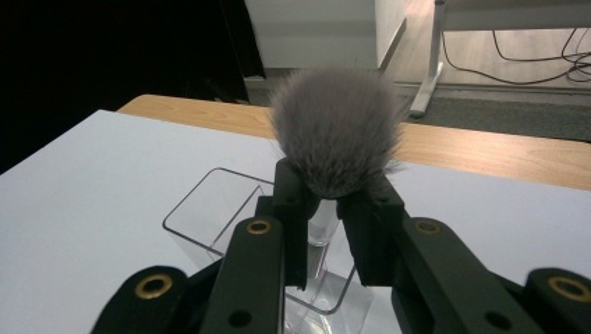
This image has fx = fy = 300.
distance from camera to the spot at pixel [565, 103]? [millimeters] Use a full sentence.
The z-distance from the camera to the spot at pixel [565, 103] is 1371mm.
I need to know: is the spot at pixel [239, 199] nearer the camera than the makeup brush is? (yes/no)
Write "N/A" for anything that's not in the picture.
no
